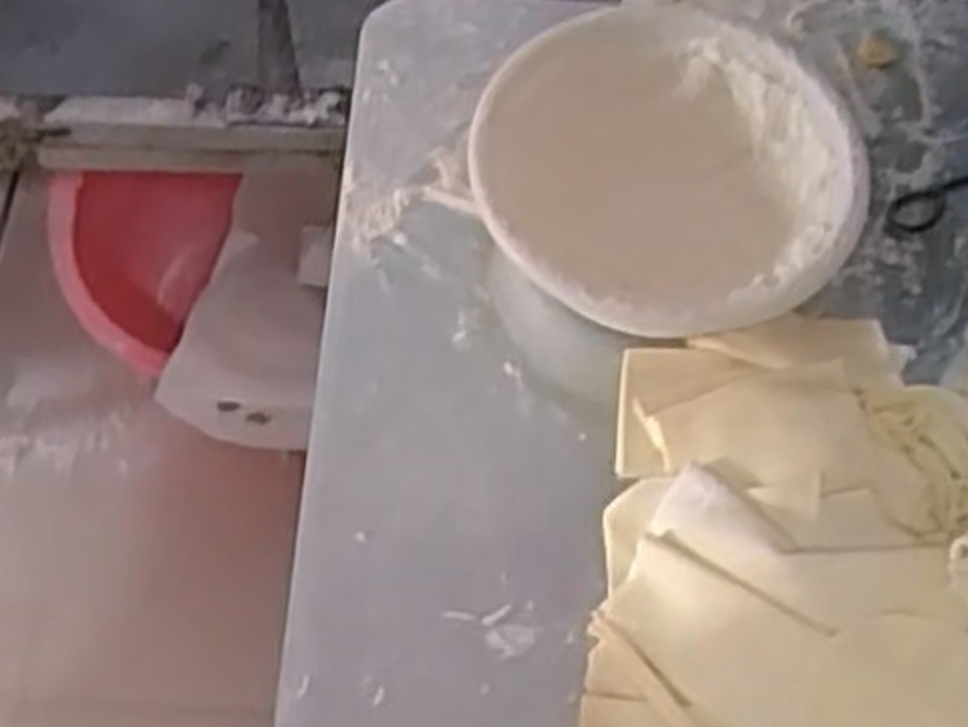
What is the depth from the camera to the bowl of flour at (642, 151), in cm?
69.9
